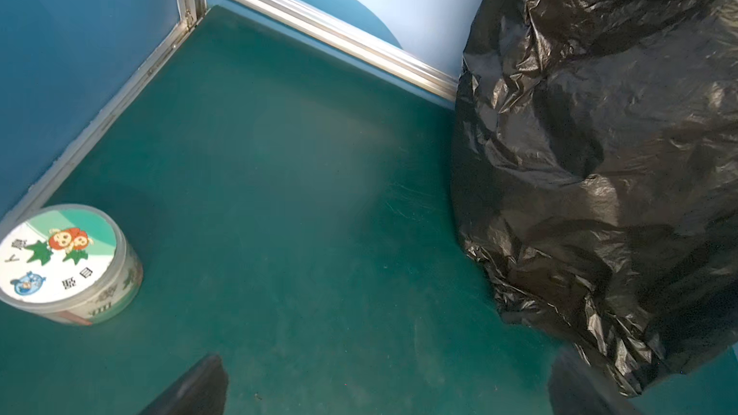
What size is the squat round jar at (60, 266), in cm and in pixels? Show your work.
Physical size ≈ 10.6 cm
Edges: (26, 218), (100, 322)
Size in the image = √((100 − 26)² + (322 − 218)²) = 128 px
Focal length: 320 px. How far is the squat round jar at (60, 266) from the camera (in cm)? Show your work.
Distance = focal length × physical size ÷ size in the image = 320 × 10.6 ÷ 128 = 26.5 cm
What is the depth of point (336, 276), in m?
0.418
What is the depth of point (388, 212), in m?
0.490
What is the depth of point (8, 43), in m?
0.305
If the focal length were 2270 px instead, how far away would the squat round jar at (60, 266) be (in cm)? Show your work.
Distance = focal length × physical size ÷ size in the image = 2270 × 10.6 ÷ 128 = 188.0 cm
